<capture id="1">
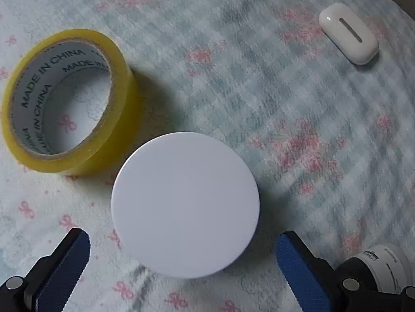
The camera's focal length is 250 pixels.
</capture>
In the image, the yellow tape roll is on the left.
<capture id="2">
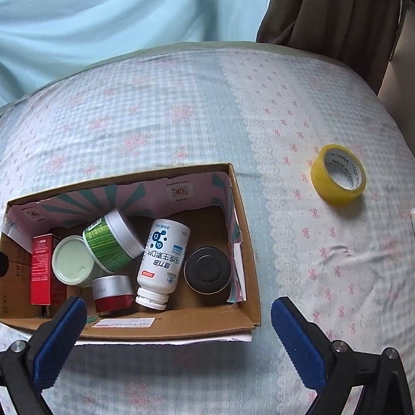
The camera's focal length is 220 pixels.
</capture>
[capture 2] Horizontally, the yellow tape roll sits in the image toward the right.
